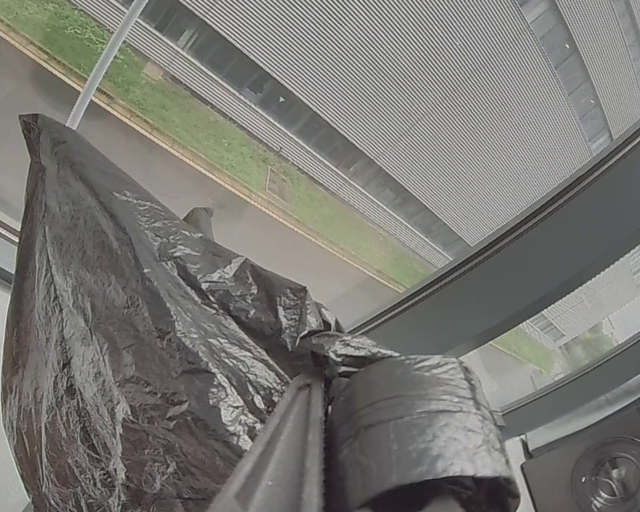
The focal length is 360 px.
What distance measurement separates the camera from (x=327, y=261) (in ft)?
2.353

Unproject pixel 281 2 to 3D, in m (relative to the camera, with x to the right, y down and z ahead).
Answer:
(-0.049, -0.299, 0.354)

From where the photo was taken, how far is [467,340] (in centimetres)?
68.7

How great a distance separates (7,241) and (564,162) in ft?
3.553

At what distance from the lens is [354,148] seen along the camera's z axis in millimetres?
525

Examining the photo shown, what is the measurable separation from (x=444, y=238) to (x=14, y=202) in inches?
32.73

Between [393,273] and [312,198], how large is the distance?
282mm

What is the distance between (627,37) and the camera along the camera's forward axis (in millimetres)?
440

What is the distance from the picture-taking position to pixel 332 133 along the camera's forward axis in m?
0.502

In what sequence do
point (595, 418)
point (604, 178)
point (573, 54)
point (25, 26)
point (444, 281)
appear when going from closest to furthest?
1. point (25, 26)
2. point (573, 54)
3. point (604, 178)
4. point (444, 281)
5. point (595, 418)

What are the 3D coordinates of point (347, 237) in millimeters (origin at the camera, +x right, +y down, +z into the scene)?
(51, -34, 670)

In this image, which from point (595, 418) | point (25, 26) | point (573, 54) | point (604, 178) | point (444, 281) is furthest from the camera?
point (595, 418)

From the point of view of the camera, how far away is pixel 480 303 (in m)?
0.691

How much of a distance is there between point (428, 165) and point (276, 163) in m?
0.249

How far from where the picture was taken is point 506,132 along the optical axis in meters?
0.520

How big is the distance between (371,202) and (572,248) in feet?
1.292

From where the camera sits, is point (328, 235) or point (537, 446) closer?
point (328, 235)

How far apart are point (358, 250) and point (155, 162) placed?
0.403m

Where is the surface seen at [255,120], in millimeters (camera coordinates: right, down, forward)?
(-93, -190, 475)

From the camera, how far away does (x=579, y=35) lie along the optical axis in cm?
40.3

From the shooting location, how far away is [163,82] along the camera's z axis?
41.6cm

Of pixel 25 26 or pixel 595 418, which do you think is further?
pixel 595 418

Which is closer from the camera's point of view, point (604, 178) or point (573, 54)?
point (573, 54)
